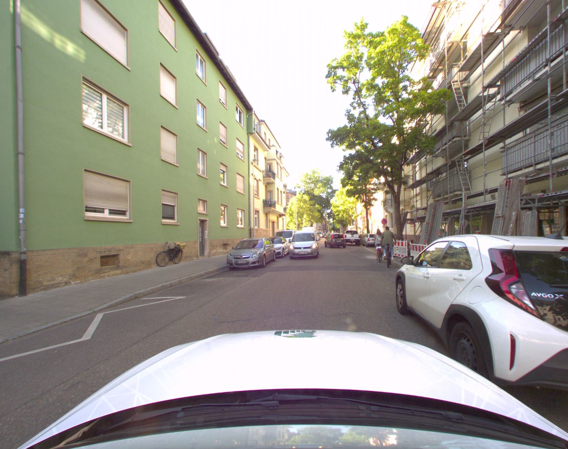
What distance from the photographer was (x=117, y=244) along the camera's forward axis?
960cm

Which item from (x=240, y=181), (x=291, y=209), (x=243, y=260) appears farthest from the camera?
(x=291, y=209)

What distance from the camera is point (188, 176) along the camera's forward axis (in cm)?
1446

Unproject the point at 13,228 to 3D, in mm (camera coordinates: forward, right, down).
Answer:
(6652, -6811, 121)

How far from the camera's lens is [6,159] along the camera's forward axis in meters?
6.71

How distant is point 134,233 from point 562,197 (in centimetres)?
1453

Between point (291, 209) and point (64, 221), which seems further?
point (291, 209)

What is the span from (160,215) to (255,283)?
6.57 meters

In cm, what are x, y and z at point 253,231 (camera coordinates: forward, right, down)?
(2532, -300, 71)

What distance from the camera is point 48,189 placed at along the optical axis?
7.41 meters

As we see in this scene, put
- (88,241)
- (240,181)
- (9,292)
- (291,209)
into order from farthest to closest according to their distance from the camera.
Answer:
(291,209), (240,181), (88,241), (9,292)

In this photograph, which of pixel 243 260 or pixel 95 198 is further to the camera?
pixel 243 260

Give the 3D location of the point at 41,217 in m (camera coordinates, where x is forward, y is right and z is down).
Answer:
(7.20, -6.61, -0.17)

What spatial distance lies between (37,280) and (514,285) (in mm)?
9909

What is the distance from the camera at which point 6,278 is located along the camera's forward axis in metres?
6.60

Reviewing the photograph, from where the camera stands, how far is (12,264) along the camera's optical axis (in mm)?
6550

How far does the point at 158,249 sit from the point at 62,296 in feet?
16.6

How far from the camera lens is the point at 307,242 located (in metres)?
15.8

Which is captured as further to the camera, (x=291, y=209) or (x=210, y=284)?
(x=291, y=209)

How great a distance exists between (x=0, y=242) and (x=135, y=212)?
404 cm

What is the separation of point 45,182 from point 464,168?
1676 cm

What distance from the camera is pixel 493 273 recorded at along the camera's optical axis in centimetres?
226

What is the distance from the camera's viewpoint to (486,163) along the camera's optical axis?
9859 mm
